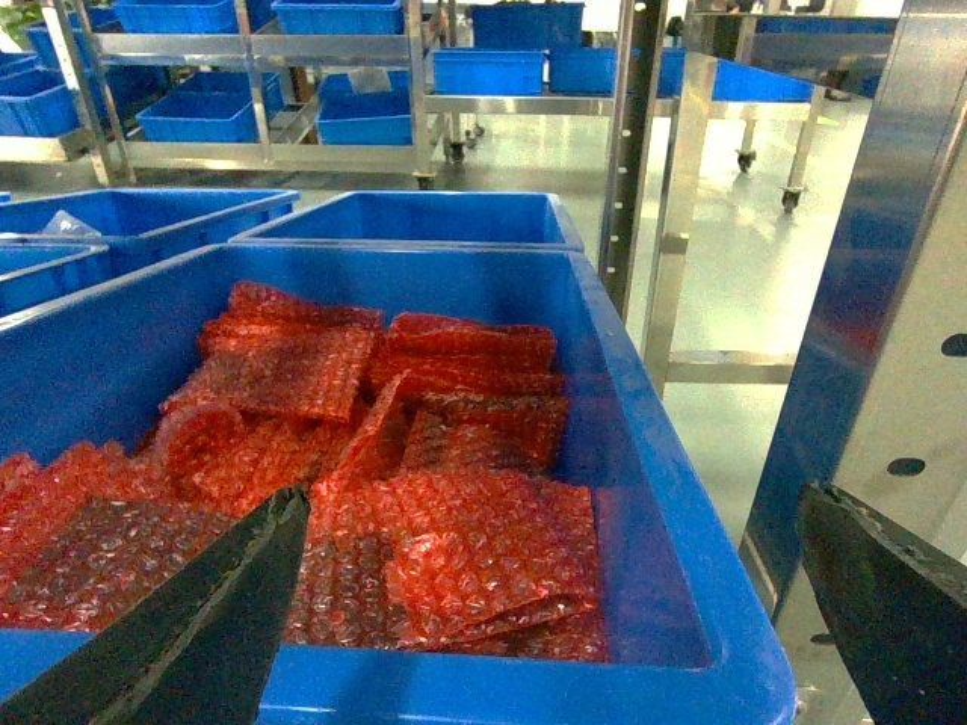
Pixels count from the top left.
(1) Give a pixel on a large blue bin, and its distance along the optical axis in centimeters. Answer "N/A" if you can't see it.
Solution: <635, 453>, 21.4 centimeters
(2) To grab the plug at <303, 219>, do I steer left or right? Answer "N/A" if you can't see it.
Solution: N/A
